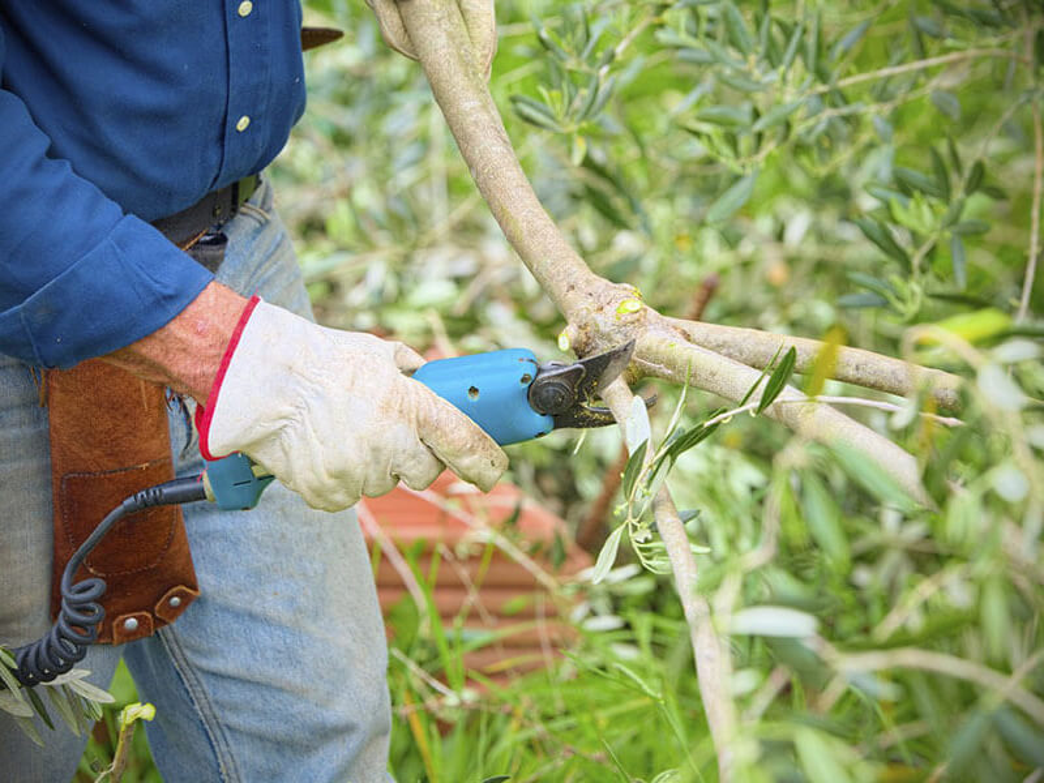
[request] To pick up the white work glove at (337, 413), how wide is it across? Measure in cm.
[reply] Around 11.7 centimeters, I'd say.
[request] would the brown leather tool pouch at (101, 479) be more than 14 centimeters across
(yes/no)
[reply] no
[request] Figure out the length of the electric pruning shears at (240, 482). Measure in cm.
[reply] Roughly 48.3 centimeters.
